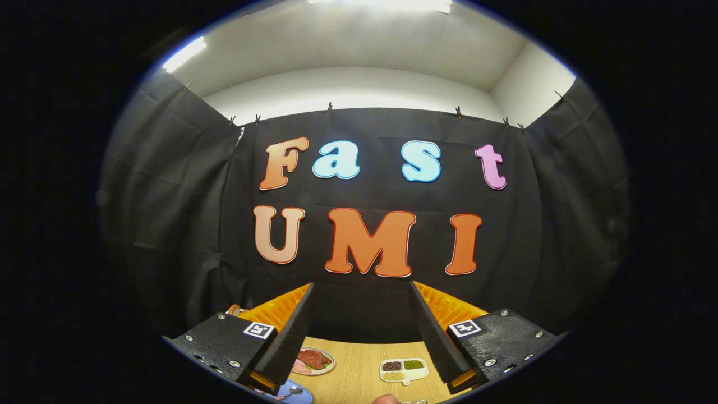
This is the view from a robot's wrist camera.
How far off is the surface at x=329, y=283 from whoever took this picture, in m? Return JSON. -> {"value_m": 0.708}
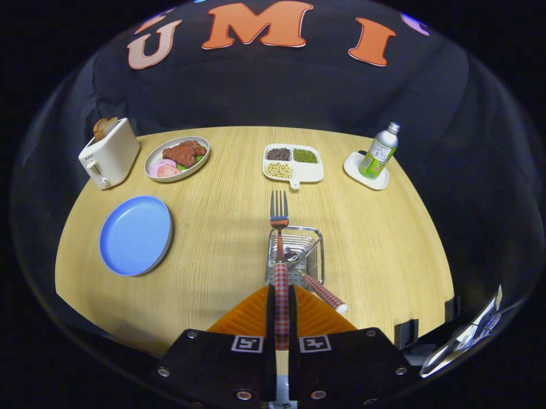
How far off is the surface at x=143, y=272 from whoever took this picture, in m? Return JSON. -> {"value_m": 0.259}
